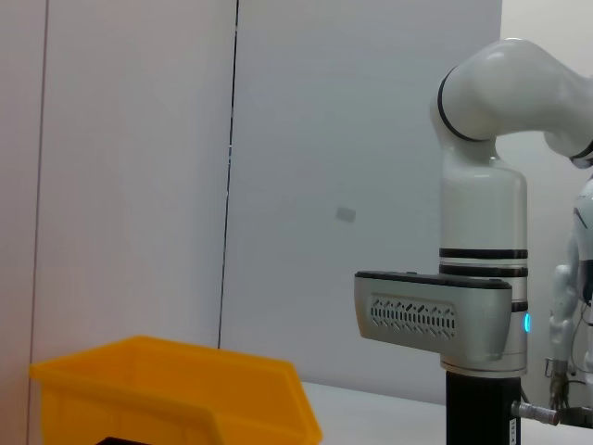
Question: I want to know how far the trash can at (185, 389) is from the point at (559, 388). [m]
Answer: 2.020 meters

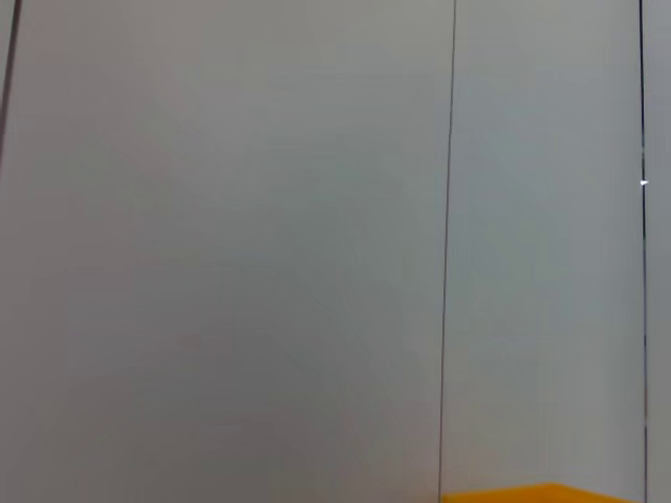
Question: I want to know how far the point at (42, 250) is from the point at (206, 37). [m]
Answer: 0.197 meters

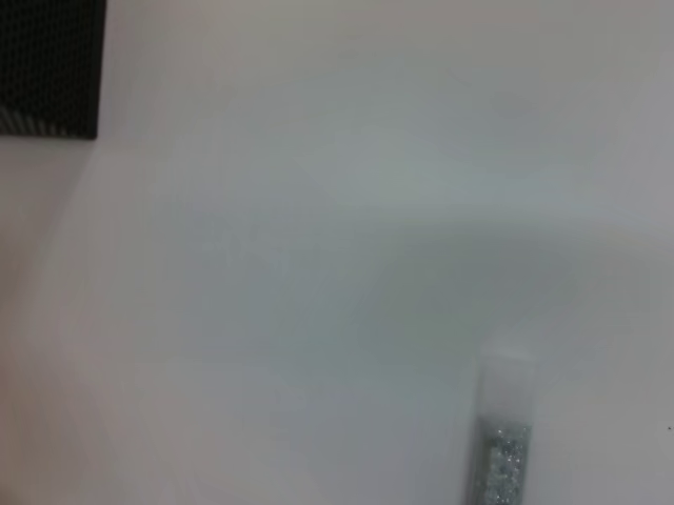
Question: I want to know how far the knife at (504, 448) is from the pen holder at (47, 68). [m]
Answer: 0.163 meters

